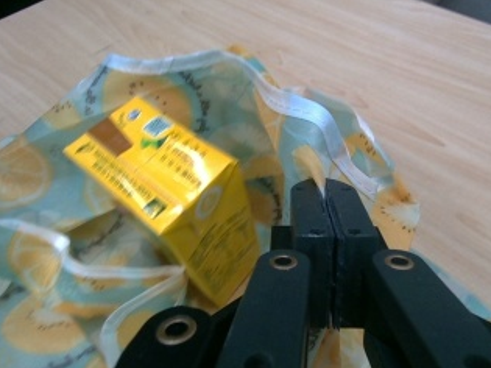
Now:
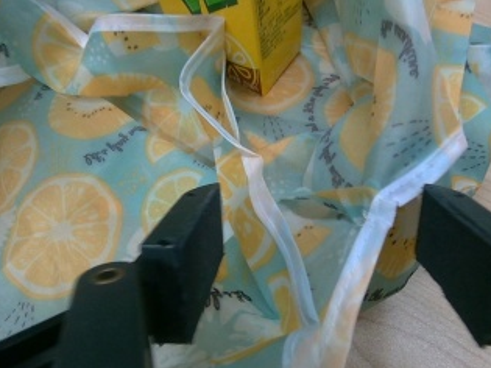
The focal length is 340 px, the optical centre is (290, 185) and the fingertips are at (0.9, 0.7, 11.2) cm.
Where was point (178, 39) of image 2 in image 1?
[141, 281]
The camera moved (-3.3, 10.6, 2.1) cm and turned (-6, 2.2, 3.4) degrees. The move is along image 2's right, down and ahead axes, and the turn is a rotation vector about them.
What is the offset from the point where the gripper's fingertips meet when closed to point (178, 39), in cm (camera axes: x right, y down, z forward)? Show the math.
In image 1: (141, 281)
Lens distortion: small
Corrected for the turn = (141, 281) rotated by (6, -2.2, -3.4) degrees = (134, 254)
Shift in y = 254 - 39 = 215 px
Pixels from centre = 254 - 185 = 69 px
Depth = (focal length * move down - pixels from centre * move ahead) / shift = (340 * 10.6 - 69 * 2.1) / 215 = (3604 - 144.9) / 215 = 3459.1 / 215 = 16.1 cm
Right of the camera = (x - centre x) * depth / focal length = (178 - 290) * 16.1 / 340 = -5.3 cm
Down from the camera = (y - centre y) * depth / focal length = (39 - 185) * 16.1 / 340 = -6.9 cm
From the fingertips = (right, down, depth) - fingertips = (-5.3, -6.9, 16.1) - (0.9, 0.7, 11.2) = (-6.2, -7.6, 4.9) cm
Is that point where the fingertips would close? no
